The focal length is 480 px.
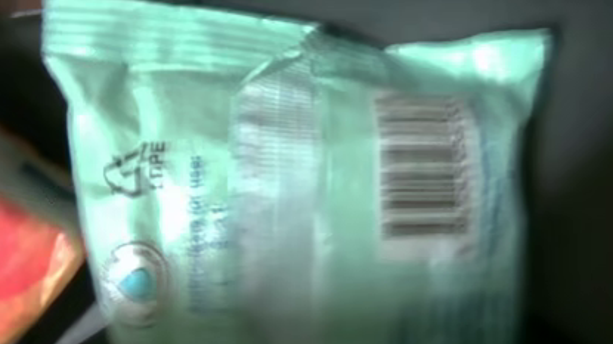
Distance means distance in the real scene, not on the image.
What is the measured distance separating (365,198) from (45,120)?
6.9cm

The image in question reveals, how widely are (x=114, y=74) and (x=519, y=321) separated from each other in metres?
0.07

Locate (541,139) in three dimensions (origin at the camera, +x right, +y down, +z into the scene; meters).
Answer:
(0.046, -0.006, 0.092)

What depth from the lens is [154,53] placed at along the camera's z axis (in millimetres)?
77

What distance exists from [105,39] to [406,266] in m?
0.06

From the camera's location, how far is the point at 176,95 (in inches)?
2.89

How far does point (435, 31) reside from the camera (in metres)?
0.09

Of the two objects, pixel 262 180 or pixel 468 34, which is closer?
pixel 262 180

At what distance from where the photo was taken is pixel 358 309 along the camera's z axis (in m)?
0.07

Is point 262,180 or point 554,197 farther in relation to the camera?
point 554,197

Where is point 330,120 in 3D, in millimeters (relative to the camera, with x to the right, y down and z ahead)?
(4, -8, 71)

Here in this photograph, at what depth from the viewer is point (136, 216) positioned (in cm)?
7.0

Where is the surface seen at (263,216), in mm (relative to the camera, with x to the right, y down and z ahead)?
(-6, 6, 70)

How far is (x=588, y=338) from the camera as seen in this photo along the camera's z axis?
3.74 inches

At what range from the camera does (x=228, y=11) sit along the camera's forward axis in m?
0.08

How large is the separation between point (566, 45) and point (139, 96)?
0.254 feet

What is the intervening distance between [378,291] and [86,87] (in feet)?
0.17

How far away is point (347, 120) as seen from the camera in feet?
0.23

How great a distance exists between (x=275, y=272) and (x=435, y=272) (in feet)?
0.08

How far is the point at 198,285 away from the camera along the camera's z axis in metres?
0.07
